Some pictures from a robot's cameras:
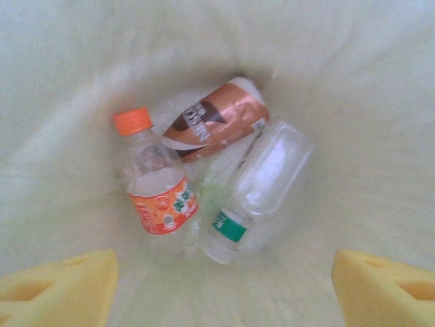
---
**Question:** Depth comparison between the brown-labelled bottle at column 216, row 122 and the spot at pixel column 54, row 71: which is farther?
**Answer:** brown-labelled bottle at column 216, row 122

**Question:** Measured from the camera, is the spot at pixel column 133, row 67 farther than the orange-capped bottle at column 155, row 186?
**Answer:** No

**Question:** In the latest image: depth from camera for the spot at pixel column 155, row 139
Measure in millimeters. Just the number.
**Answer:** 232

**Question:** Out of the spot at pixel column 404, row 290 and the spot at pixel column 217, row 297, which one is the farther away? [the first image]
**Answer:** spot at pixel column 217, row 297

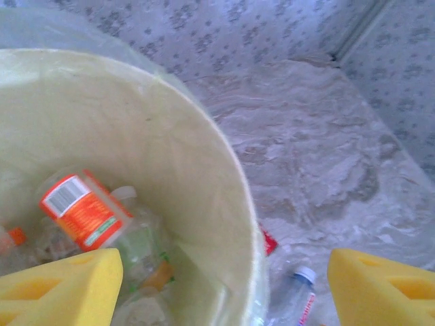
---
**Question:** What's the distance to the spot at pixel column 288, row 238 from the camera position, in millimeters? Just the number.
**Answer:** 497

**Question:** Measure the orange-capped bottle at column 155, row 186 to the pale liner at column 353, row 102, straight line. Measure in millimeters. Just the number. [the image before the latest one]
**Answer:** 172

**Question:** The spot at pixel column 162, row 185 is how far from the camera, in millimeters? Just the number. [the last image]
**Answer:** 328

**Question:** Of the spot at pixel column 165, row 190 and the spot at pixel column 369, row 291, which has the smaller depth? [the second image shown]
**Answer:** spot at pixel column 369, row 291

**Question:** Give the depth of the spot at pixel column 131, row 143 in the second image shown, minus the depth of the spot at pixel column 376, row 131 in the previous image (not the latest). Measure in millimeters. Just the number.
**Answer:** 79

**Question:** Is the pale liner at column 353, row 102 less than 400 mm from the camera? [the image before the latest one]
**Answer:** Yes

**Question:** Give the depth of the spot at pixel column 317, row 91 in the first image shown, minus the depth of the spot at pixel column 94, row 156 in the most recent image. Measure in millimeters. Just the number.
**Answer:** -82

